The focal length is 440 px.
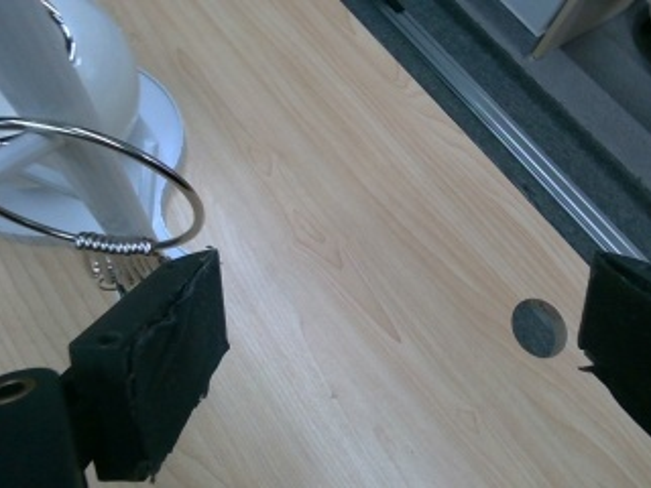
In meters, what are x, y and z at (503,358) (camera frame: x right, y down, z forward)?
(0.139, 0.089, 0.332)

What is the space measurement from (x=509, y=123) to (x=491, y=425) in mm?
1147

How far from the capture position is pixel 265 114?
1.296ft

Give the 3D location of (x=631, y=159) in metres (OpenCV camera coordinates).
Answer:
(0.945, -0.261, 1.279)

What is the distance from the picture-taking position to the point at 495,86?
1.312m

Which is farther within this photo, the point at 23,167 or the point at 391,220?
the point at 391,220

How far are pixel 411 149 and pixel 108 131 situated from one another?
0.244m

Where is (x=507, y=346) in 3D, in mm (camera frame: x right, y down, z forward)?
(144, 81, 337)

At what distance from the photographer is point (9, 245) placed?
318 mm

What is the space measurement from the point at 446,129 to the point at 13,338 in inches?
14.95

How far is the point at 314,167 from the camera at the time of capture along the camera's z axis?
37.9 cm

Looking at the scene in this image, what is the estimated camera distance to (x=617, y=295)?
3.09 inches

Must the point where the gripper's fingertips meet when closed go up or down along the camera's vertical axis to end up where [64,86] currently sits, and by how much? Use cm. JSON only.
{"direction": "up", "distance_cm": 5.4}

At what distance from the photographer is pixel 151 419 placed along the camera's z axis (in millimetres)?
69

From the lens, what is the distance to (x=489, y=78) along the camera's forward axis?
132.4 cm

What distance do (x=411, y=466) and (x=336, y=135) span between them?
0.273 metres

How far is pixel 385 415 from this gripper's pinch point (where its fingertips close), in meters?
0.223

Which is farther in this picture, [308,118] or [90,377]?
[308,118]

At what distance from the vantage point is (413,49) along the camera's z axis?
1330mm

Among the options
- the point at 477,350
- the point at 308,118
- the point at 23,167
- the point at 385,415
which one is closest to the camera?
the point at 23,167

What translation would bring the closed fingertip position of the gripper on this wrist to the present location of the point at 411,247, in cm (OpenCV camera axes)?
(5.3, -0.6, 24.9)

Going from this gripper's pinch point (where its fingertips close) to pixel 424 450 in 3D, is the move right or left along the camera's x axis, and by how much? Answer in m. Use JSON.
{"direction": "right", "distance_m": 0.050}

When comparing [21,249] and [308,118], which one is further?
[308,118]

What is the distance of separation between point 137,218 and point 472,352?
0.253 m

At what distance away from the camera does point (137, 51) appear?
1.325 feet

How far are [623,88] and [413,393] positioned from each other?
1577 mm

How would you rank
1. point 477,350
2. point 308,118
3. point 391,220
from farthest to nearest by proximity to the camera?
point 308,118
point 391,220
point 477,350
